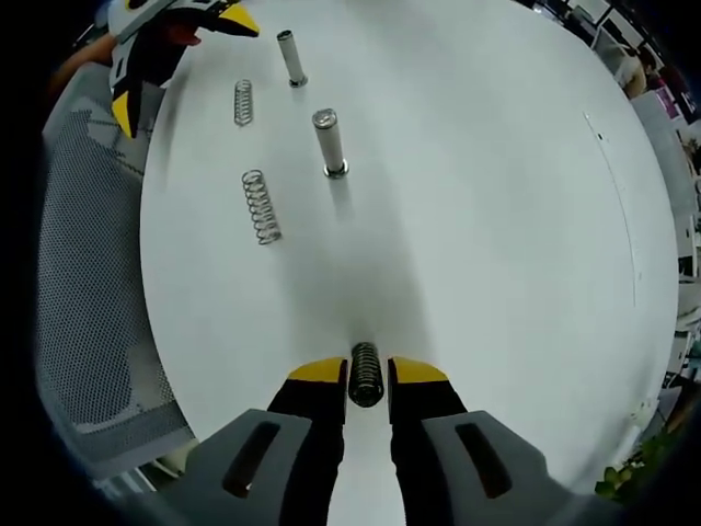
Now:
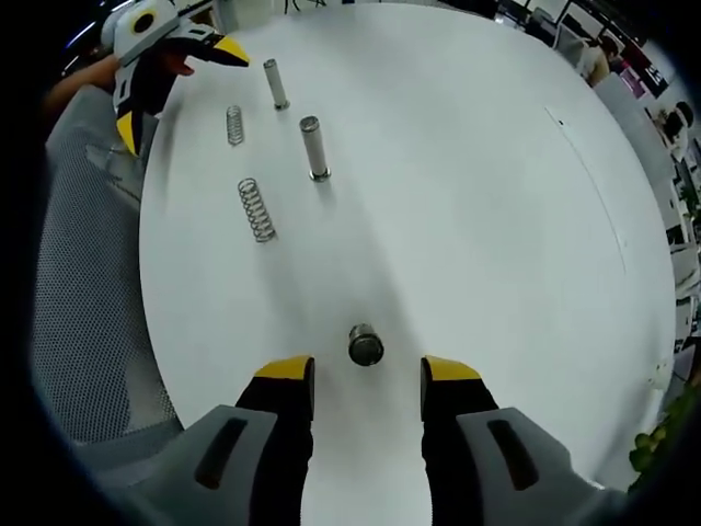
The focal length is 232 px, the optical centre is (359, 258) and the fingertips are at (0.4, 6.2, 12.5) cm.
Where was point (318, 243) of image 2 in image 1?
[327, 251]
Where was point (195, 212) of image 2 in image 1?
[196, 200]
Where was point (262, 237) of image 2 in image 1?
[265, 239]
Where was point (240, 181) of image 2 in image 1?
[245, 172]
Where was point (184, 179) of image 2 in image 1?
[187, 160]
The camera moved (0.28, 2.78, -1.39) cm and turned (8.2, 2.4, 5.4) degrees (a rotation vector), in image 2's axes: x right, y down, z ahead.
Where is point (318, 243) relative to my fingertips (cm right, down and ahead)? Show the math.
In image 1: (327, 251)
Lens distortion: small
Without the rotation = (327, 251) rotated by (-8.2, -2.4, -5.4) degrees = (318, 288)
Disparity in y = 288 - 243 = 45 px
Pixels from centre = 288 - 258 = 30 px
Depth = (focal length * move down - pixels from centre * move ahead) / disparity = (232 * 2.78 - 30 * (-1.39)) / 45 = (644.96 - (-41.7)) / 45 = 686.66 / 45 = 15.3 cm
Right of the camera = (x - centre x) * depth / focal length = (318 - 359) * 15.3 / 232 = -2.7 cm
Down from the camera = (y - centre y) * depth / focal length = (243 - 258) * 15.3 / 232 = -1.0 cm
From the fingertips = (right, down, depth) - fingertips = (-2.7, -1.0, 15.3) - (0.4, 6.2, 12.5) = (-3.1, -7.2, 2.8) cm
Would the fingertips close on that exact spot? no
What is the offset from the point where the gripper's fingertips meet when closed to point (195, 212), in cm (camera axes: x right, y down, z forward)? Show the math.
In image 1: (196, 200)
Lens distortion: large, but it mostly cancels out here
Without the rotation = (196, 200) rotated by (-8.2, -2.4, -5.4) degrees = (181, 249)
Disparity in y = 249 - 212 = 37 px
Pixels from centre = 249 - 258 = -9 px
Depth = (focal length * move down - pixels from centre * move ahead) / disparity = (232 * 2.78 - (-9) * (-1.39)) / 37 = (644.96 - 12.51) / 37 = 632.45 / 37 = 17.1 cm
Right of the camera ~ -15.0 cm
Down from the camera ~ -4.3 cm
From the fingertips = (right, down, depth) - fingertips = (-15.0, -4.3, 17.1) - (0.4, 6.2, 12.5) = (-15.4, -10.5, 4.6) cm
Would the fingertips close on that exact spot? no
